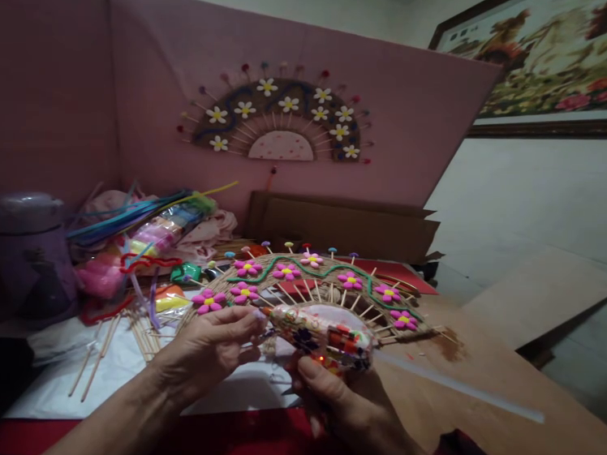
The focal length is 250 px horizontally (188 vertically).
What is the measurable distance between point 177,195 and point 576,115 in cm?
165.5

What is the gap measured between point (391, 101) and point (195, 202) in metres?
0.509

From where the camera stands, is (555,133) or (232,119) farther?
(555,133)

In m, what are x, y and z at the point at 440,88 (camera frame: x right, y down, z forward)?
(0.287, -0.396, 0.591)

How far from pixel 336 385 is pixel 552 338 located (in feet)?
5.053

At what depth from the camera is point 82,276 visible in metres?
0.320

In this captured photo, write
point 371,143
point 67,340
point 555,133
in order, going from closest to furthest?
point 67,340 → point 371,143 → point 555,133

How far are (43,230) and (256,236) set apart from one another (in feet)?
1.429

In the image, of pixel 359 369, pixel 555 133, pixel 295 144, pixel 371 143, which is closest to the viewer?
pixel 359 369

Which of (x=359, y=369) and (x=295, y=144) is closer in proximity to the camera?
(x=359, y=369)

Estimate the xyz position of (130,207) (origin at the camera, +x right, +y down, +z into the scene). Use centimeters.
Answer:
(-31.2, -4.8, 41.4)

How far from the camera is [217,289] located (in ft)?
1.169

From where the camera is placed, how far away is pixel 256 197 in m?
0.610

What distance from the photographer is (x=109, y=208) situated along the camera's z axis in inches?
15.59

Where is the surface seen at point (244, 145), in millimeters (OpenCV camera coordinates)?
(-131, -239, 538)

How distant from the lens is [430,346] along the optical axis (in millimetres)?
421

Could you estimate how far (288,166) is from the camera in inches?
23.17

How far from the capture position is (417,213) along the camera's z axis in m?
0.720

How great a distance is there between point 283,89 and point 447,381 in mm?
603

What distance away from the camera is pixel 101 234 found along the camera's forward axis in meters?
0.336

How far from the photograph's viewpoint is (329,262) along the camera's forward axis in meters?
0.481

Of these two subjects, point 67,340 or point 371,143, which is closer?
point 67,340

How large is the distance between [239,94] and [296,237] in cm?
41.9
